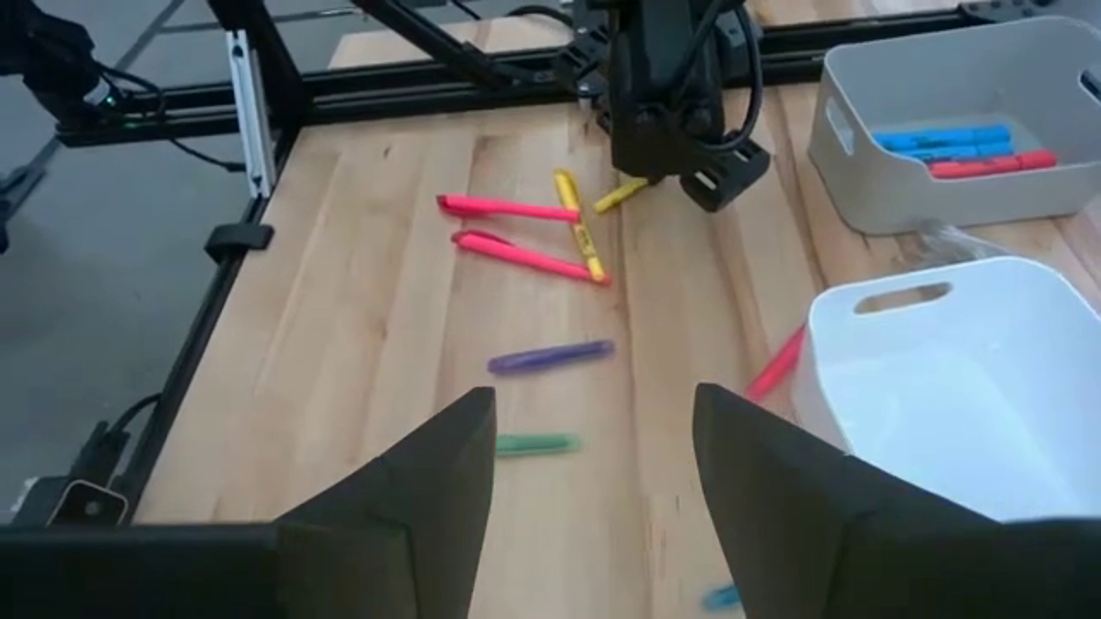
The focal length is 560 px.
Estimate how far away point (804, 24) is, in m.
0.574
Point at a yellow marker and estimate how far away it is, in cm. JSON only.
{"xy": [563, 181], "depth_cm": 48.9}
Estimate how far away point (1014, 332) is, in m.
0.332
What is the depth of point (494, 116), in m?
0.573
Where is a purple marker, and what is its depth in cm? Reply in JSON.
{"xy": [537, 360], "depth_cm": 39.4}
